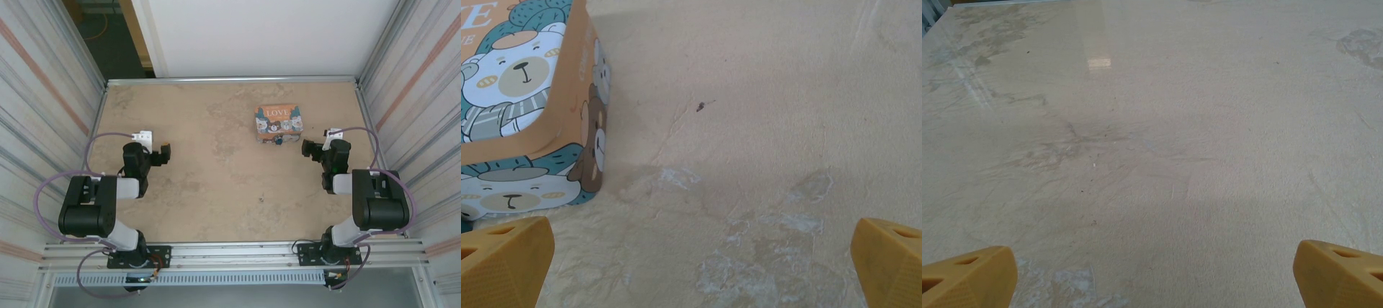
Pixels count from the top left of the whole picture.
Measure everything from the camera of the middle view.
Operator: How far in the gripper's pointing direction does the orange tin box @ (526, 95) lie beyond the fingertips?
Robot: 1.8 in or so.
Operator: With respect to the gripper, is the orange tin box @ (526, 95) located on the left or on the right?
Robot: Left, that's it.
